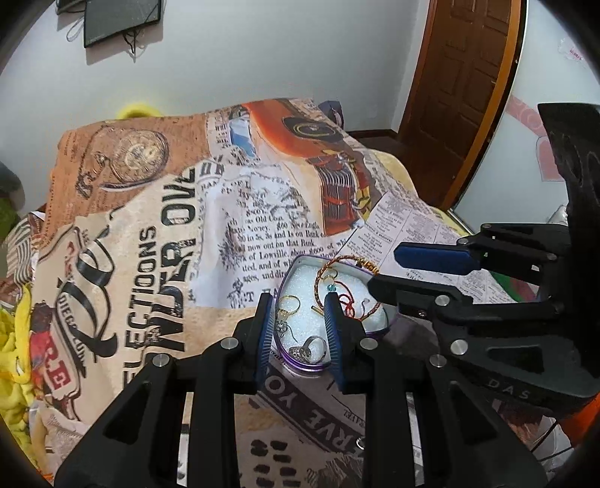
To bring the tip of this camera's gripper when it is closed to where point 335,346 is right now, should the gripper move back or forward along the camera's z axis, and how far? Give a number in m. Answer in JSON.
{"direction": "back", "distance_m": 0.047}

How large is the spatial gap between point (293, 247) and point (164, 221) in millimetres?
145

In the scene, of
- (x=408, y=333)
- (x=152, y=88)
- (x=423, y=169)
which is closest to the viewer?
(x=408, y=333)

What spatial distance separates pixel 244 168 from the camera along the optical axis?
0.288 meters

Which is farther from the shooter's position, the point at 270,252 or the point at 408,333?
the point at 270,252

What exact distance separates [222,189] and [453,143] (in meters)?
1.888

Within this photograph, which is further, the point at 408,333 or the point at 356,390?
the point at 408,333

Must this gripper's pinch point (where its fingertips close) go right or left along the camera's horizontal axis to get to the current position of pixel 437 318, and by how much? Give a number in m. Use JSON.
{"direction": "right", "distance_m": 0.059}

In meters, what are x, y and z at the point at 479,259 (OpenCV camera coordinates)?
(0.103, 0.010, 0.104)

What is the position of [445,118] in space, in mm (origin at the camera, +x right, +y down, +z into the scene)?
(1151, -985, 1379)

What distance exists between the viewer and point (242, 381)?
0.064 metres

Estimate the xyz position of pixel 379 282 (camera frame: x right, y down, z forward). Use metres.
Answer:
(0.044, 0.022, 0.122)

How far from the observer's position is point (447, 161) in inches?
60.07

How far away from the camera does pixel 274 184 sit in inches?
10.99

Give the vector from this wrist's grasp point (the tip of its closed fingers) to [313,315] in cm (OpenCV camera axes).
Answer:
(1.0, 2.3, 4.6)

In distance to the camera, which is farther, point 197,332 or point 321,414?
point 197,332

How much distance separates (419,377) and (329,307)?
0.055m

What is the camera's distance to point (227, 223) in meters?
0.228

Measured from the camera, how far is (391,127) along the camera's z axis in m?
1.923

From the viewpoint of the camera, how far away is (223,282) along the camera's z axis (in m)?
0.197

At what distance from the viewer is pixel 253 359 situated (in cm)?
7.2

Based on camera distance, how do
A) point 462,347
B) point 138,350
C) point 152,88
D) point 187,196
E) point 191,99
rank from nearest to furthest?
1. point 462,347
2. point 138,350
3. point 187,196
4. point 152,88
5. point 191,99

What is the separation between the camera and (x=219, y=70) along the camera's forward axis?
91.8 cm

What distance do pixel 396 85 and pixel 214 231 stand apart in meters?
2.115

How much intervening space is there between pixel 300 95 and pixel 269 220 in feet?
4.550

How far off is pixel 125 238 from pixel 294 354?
21.5cm

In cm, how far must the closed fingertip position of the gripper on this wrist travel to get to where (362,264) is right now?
8.7
